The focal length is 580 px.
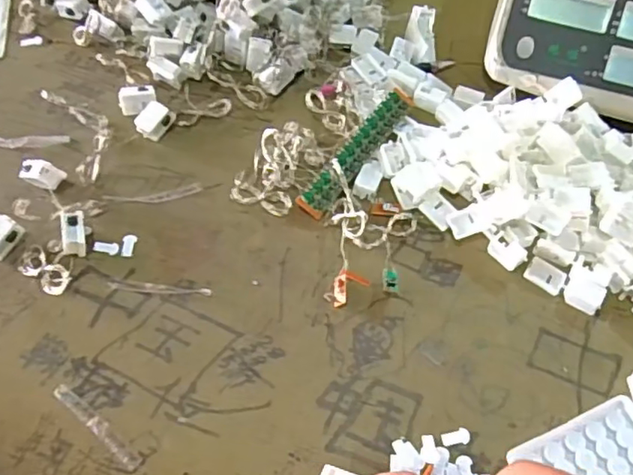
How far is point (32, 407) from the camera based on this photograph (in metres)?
0.359

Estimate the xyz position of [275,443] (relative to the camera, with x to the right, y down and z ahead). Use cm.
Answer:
(-2.4, 12.3, 34.7)

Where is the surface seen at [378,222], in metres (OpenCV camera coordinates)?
(0.046, -0.011, 0.430)

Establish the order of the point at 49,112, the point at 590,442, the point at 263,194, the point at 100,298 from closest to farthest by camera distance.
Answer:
the point at 590,442
the point at 100,298
the point at 263,194
the point at 49,112

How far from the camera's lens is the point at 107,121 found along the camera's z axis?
1.567ft

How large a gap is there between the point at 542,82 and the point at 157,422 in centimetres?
39.3

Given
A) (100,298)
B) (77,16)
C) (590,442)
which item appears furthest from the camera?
(77,16)

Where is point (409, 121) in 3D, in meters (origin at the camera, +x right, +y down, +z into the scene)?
(0.077, -0.095, 0.477)

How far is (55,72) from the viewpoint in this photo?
514 mm

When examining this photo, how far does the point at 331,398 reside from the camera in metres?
0.362

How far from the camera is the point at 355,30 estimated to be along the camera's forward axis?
0.526 meters

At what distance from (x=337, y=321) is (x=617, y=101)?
0.965 ft

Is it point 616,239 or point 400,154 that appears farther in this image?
point 400,154

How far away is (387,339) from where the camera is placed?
1.263 ft

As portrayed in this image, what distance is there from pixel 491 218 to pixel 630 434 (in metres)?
0.167

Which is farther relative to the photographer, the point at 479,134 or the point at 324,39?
the point at 324,39

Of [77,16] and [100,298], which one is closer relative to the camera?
[100,298]

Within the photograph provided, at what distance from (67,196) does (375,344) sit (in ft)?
0.825

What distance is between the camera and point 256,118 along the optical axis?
0.487 metres

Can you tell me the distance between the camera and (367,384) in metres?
0.367

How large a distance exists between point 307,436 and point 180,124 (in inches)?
10.55

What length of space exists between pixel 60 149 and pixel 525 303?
37.0 cm

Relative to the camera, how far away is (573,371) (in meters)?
0.372
